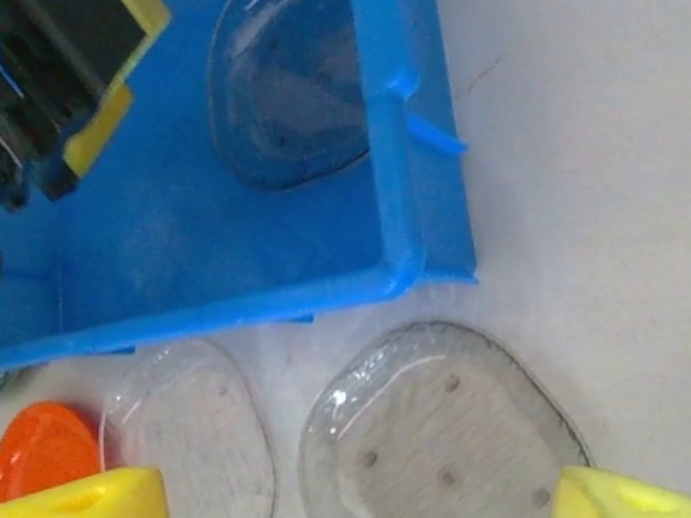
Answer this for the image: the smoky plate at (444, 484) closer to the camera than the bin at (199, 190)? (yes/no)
Yes
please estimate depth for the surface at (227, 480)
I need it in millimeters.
About 409 millimeters
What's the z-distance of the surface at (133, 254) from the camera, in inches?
About 18.5 inches
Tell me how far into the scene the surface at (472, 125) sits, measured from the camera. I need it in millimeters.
About 340 millimeters
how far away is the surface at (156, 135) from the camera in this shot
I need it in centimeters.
About 46.8 centimeters
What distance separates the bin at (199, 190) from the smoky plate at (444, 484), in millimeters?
About 237 millimeters
